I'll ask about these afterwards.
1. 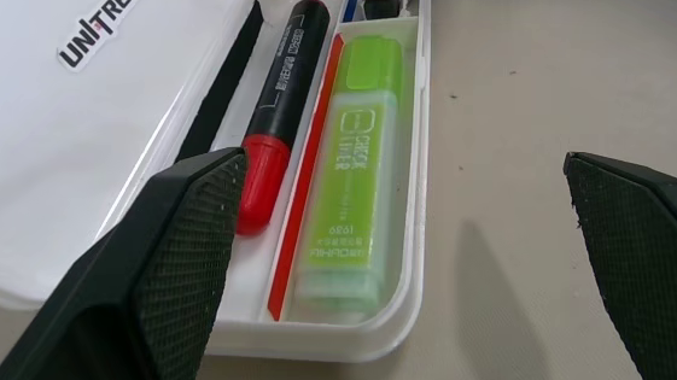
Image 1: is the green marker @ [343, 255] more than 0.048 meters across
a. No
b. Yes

a. No

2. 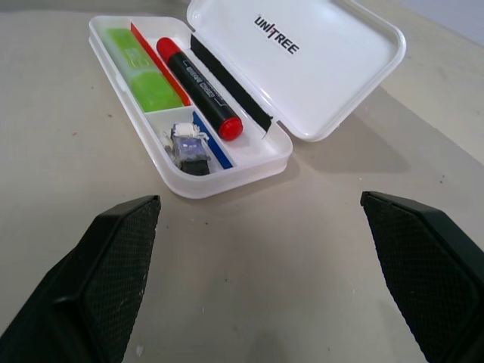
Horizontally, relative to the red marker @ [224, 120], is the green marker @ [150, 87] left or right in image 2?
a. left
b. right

a. left

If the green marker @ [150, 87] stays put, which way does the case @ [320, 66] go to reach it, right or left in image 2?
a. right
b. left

b. left

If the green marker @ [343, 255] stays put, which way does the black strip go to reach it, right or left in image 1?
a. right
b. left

a. right

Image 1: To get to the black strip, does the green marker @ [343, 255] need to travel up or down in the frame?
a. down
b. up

b. up

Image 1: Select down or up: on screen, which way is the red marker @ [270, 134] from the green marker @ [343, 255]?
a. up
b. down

a. up

